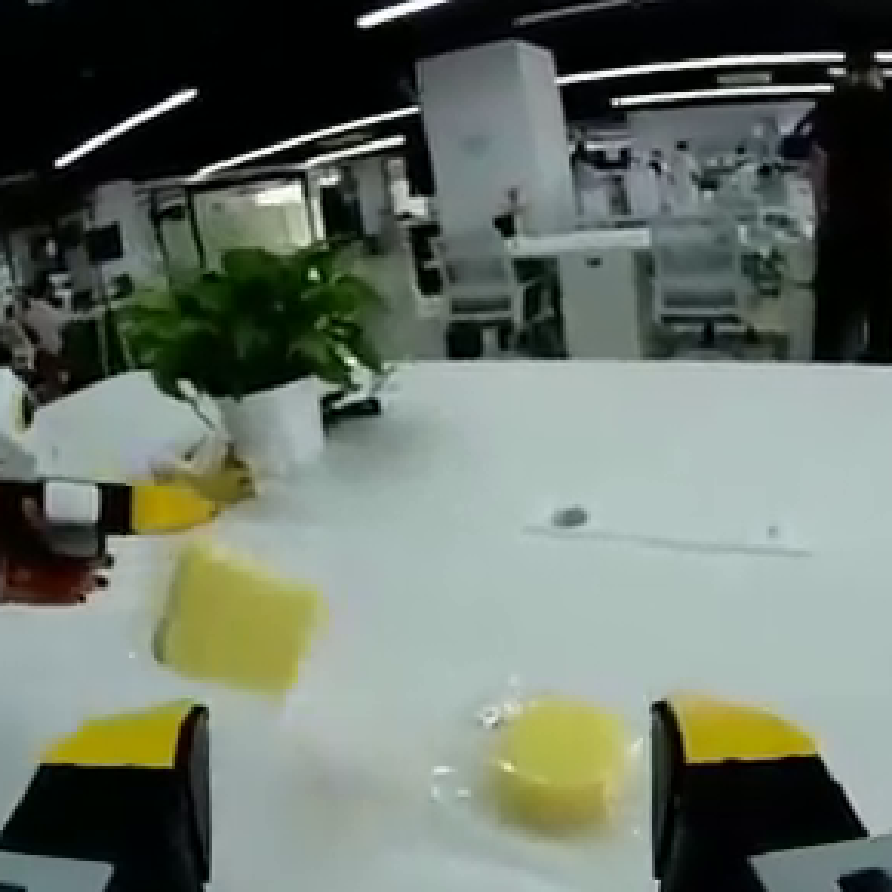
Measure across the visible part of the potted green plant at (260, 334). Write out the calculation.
True size ≈ 26.7 cm
Endpoints: (210, 394), (333, 249)
Size in pixels = √((333 - 210)² + (394 - 249)²) = 190 px
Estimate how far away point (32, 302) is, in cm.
505.1
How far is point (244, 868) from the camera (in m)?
0.32
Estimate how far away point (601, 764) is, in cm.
32.1
